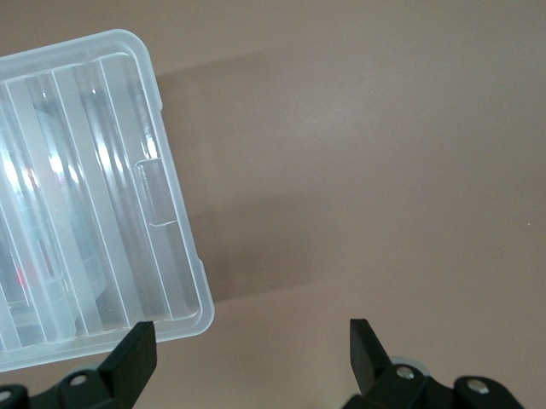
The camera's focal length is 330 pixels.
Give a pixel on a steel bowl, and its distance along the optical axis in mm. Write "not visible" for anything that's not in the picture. not visible
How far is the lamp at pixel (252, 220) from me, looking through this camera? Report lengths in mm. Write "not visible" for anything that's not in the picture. not visible
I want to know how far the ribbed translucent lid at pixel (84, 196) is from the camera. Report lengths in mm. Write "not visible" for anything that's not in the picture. 552
